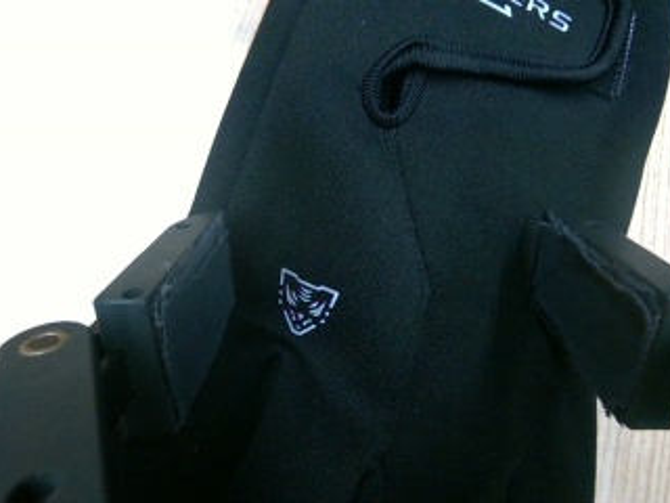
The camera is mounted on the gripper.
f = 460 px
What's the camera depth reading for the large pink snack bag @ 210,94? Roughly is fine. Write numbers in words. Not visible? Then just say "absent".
absent
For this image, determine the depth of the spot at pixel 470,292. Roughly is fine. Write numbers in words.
Nine centimetres
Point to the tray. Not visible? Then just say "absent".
absent
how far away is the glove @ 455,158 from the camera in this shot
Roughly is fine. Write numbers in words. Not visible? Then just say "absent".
Nine centimetres
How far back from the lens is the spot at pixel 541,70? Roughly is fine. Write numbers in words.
Ten centimetres
